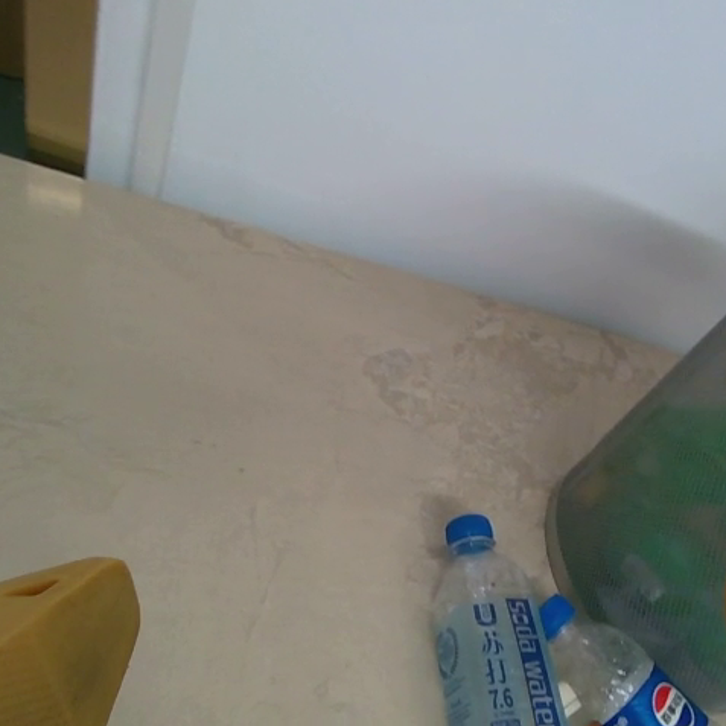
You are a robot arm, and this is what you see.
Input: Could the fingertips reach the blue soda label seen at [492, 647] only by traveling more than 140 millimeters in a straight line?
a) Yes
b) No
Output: a
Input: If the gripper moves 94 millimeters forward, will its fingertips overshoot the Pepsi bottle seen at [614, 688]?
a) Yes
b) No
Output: b
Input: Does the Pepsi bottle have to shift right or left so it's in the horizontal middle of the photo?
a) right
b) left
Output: b
